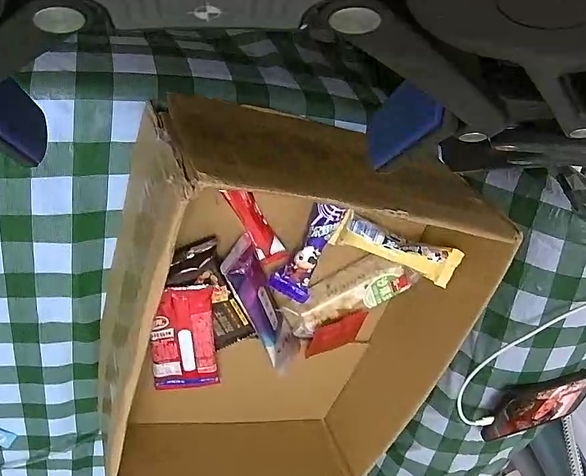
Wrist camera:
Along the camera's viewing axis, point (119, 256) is 378 millimetres out.
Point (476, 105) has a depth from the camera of 84 millimetres.
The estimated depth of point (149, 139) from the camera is 321 millimetres.
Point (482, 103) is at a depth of 83 millimetres.
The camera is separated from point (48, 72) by 319 millimetres.
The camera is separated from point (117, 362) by 357 millimetres.
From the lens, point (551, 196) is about 411 millimetres away.
